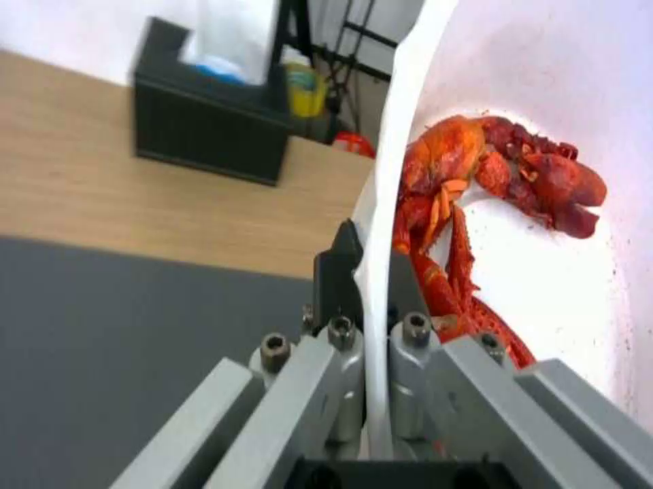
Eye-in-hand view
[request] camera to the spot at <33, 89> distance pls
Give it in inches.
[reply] 17.6
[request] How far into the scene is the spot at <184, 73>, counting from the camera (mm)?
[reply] 429
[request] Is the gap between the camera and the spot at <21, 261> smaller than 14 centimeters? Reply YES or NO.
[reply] NO
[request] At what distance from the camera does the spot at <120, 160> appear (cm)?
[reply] 43.9
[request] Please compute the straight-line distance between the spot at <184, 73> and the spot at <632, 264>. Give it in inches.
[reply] 18.6
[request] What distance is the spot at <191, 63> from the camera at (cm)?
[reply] 44.5
